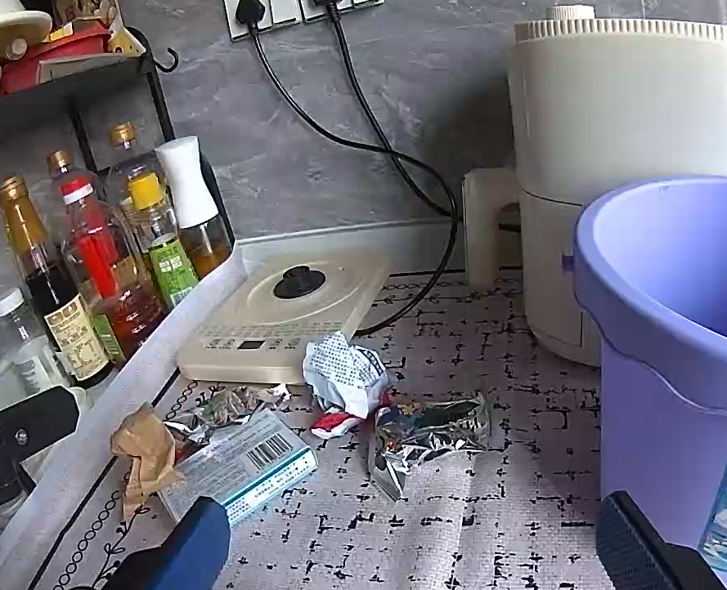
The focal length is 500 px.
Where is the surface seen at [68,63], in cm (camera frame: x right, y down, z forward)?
(-29.4, -23.7, 39.7)

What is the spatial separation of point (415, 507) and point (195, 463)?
0.159m

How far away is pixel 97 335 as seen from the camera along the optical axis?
512mm

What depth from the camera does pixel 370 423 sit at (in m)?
0.362

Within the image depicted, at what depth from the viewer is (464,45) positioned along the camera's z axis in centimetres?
46.0

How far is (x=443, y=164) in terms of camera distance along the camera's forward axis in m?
0.530

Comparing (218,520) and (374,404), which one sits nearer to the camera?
(218,520)

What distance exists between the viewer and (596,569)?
0.700 ft

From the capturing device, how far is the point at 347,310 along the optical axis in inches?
18.22

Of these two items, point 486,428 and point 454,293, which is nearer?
point 486,428

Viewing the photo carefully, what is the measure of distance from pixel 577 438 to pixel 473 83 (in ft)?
1.186

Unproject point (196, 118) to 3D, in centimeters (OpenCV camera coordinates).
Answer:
(-20.9, -22.3, 57.8)

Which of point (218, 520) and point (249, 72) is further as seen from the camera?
point (249, 72)

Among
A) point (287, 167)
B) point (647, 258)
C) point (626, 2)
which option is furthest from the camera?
point (287, 167)

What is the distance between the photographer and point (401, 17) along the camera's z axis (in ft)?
1.517

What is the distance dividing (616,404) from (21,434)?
231 millimetres

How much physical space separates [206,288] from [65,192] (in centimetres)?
20.4

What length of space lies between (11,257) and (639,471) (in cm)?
66.8

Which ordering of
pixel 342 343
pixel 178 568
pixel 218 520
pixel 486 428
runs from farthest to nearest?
pixel 342 343
pixel 486 428
pixel 218 520
pixel 178 568

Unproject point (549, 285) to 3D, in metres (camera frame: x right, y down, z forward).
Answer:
(0.134, -0.009, 0.347)

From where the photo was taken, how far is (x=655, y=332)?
5.08 inches

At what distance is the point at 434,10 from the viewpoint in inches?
17.70

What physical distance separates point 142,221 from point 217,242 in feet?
0.330
